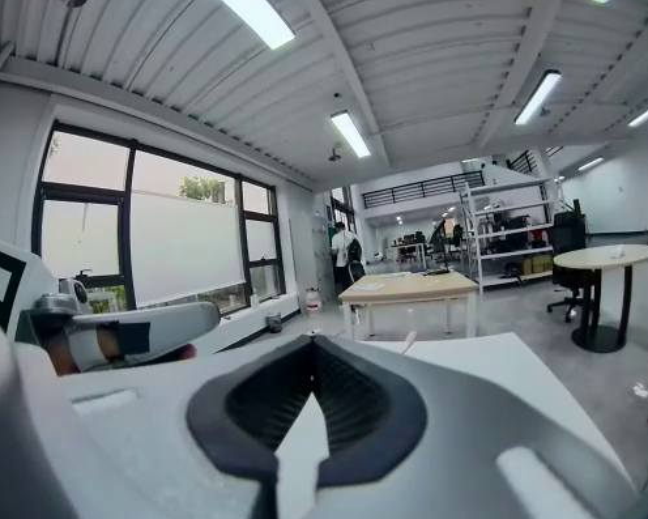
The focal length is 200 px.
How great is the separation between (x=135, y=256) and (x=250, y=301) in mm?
1716

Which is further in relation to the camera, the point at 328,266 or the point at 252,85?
the point at 328,266

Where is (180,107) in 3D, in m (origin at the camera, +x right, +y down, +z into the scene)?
(-1.588, -1.650, 1.492)

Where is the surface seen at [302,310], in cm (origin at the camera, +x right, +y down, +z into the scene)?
(-38.9, 93.9, 356.8)

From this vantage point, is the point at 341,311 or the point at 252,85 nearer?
the point at 252,85

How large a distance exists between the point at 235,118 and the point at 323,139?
4.537ft

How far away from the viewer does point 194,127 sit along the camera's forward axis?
5.730ft

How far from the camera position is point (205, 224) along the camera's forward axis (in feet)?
7.82

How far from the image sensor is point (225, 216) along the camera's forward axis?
2701mm

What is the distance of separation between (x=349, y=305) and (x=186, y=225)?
7.056ft

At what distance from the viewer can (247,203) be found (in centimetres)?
316.9

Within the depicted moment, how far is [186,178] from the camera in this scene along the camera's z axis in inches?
83.05

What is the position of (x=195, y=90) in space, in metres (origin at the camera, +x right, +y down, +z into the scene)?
(-1.302, -1.680, 1.336)

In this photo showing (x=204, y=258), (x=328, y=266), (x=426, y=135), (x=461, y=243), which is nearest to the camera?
(x=204, y=258)

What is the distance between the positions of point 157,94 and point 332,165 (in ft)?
10.66

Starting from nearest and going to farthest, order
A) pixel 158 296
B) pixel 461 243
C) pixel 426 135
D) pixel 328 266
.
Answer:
pixel 158 296, pixel 426 135, pixel 328 266, pixel 461 243

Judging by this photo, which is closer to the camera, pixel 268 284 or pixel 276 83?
pixel 276 83

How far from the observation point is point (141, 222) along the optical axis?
5.261 ft

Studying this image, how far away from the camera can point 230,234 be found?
2.78 meters

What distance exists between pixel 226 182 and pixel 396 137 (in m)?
2.93

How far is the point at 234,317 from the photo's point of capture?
2.50 meters

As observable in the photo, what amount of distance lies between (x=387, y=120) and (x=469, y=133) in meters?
1.82

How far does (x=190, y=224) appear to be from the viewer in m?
2.17
